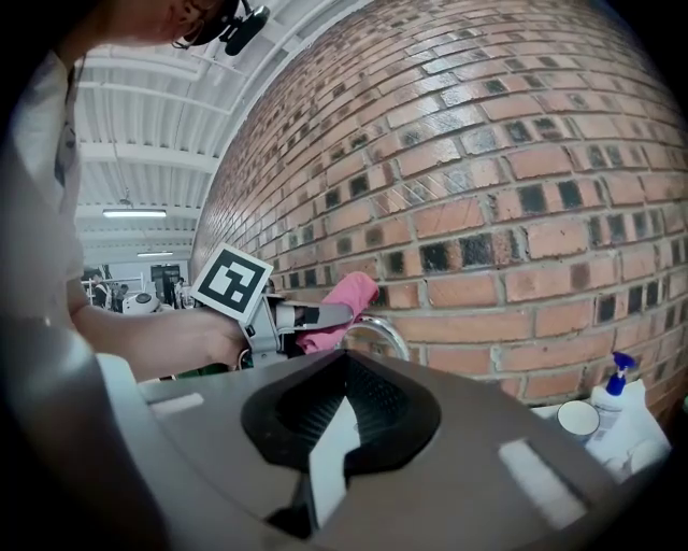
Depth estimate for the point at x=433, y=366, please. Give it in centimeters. Its depth is about 26 cm.
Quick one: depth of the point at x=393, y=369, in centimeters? The depth is 8 cm.
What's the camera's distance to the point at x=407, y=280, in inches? About 11 in from the camera.
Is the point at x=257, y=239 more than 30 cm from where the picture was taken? yes
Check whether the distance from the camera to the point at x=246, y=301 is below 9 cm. no
